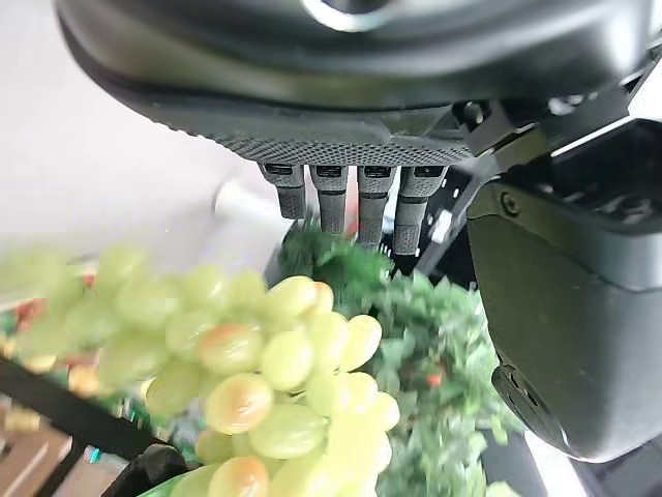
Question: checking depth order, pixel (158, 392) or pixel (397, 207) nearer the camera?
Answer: Pixel (158, 392)

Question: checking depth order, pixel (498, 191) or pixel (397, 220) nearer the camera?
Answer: Pixel (498, 191)

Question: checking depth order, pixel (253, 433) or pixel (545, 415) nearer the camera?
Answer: Pixel (545, 415)

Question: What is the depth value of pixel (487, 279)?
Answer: 8.3 cm

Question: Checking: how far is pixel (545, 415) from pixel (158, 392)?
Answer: 12.7 cm

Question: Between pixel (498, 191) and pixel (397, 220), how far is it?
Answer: 9.6 cm

